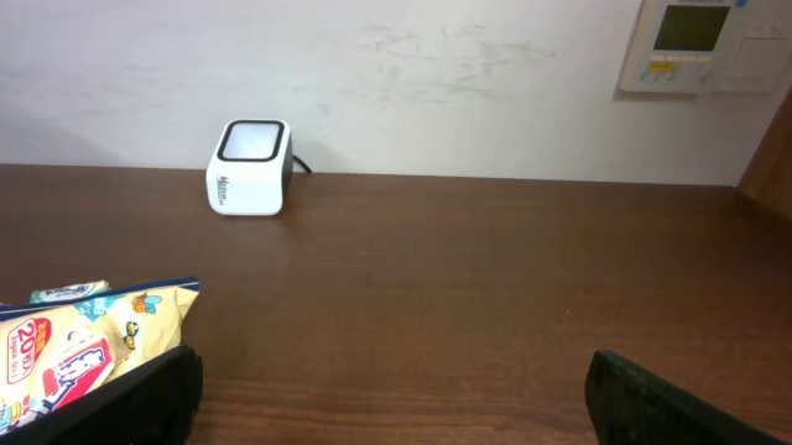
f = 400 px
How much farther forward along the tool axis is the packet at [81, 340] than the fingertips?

Something like 122 mm.

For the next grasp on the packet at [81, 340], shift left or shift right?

From what I can see, left.

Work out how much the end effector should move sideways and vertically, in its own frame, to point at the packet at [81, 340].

Go 195 mm to the left and 100 mm down.

